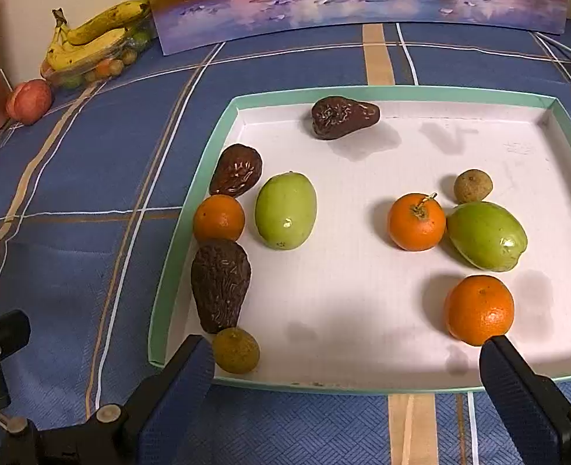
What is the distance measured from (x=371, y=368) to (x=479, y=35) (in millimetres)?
420

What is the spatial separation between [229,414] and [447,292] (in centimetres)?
14.8

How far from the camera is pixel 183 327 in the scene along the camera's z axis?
0.219 metres

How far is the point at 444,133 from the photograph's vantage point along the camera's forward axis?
0.267 metres

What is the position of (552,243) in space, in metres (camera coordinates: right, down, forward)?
(0.179, 0.006, 0.193)

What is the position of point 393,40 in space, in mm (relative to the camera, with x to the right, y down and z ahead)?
(119, -229, 366)

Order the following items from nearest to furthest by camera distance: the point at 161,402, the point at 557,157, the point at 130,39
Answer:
the point at 161,402
the point at 557,157
the point at 130,39

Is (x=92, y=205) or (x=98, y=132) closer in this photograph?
(x=92, y=205)

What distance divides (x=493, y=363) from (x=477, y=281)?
0.089m

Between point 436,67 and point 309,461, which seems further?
point 436,67

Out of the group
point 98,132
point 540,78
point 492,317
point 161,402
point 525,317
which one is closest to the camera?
point 161,402

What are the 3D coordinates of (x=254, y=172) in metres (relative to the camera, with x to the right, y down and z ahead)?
(-0.023, -0.043, 0.259)

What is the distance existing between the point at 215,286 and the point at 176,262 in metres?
0.038

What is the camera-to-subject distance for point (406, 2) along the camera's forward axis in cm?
37.5

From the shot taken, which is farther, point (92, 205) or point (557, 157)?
point (92, 205)

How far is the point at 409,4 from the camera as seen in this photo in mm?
377

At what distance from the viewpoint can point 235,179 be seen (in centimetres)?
25.7

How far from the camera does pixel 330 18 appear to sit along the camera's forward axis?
16.24 inches

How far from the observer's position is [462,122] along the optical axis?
270 millimetres

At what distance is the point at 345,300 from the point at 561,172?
0.205 meters

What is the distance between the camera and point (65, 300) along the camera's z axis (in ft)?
0.858

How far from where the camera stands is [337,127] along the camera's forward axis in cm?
27.2

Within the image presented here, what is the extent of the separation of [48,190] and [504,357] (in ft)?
1.467
